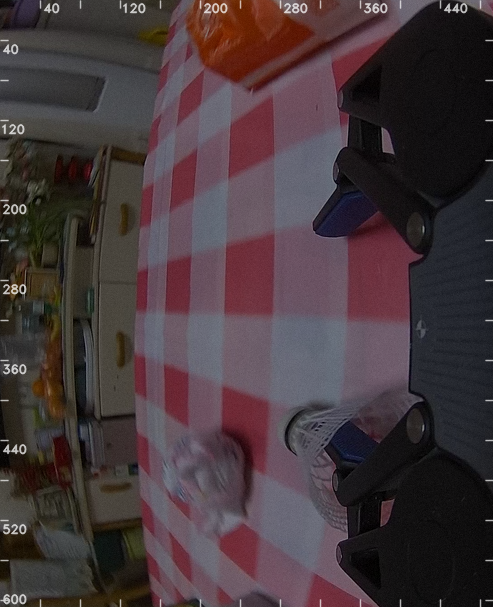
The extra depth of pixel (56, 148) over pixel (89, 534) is 175 mm.
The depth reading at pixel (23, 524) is 1015 mm.
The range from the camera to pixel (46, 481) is 1050 mm.
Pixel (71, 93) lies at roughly 927 mm from the camera.
